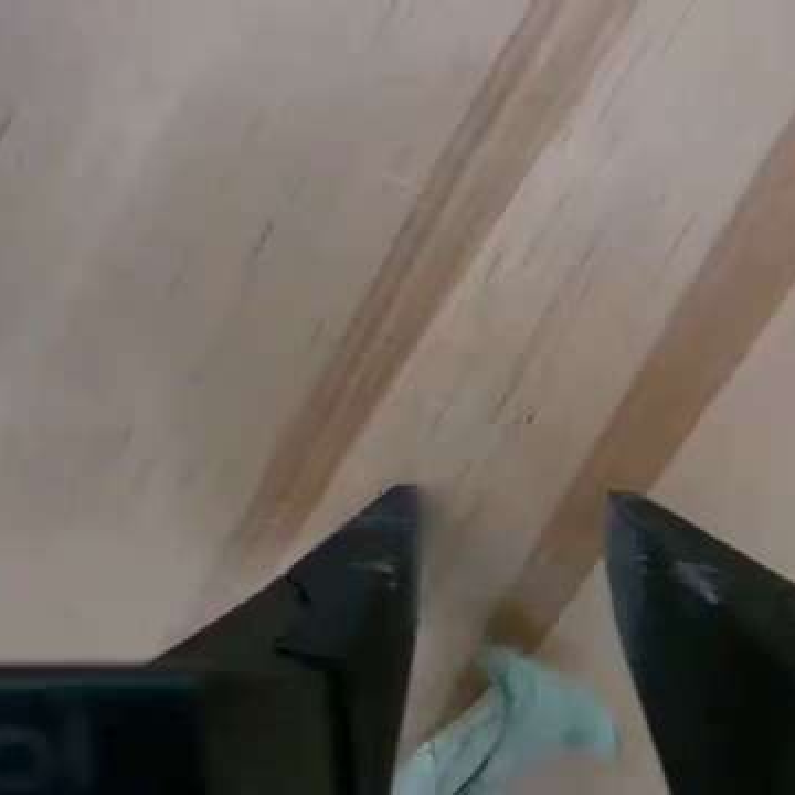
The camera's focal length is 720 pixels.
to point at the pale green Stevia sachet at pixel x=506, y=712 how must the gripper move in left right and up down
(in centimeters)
left: 0.2 centimeters and down: 3.8 centimeters
